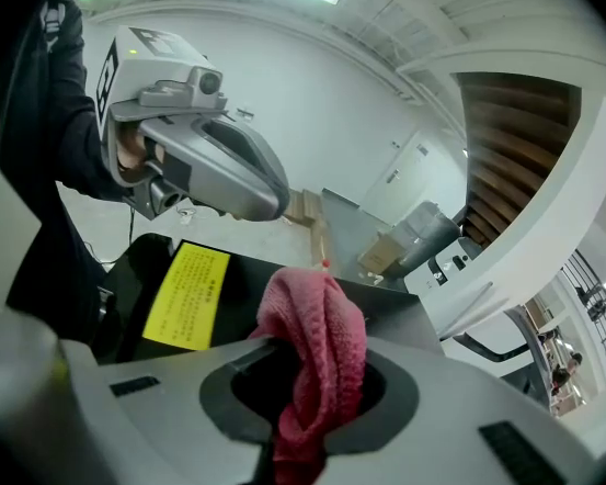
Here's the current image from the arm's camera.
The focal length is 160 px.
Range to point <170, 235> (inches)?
Around 58.1 inches.
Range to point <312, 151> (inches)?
Around 109.4 inches.
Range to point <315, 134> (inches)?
Around 101.5 inches.
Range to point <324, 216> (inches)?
Around 104.5 inches.
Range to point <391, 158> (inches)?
Around 109.5 inches.
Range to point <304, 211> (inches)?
Around 101.4 inches.
